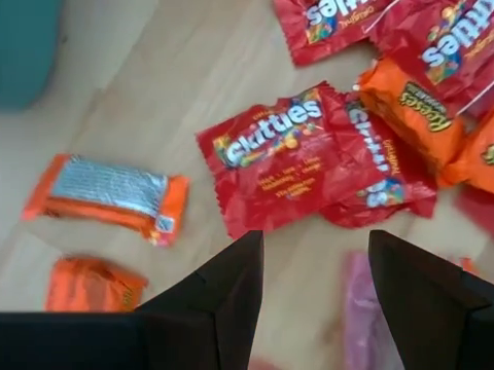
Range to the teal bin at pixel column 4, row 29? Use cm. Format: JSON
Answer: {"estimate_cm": 14.9}
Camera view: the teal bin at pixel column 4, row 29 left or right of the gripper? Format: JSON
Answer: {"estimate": "left"}
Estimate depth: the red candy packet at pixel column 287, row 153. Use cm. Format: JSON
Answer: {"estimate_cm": 17.2}
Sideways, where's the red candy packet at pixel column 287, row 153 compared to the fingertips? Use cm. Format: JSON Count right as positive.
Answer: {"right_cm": -0.9}
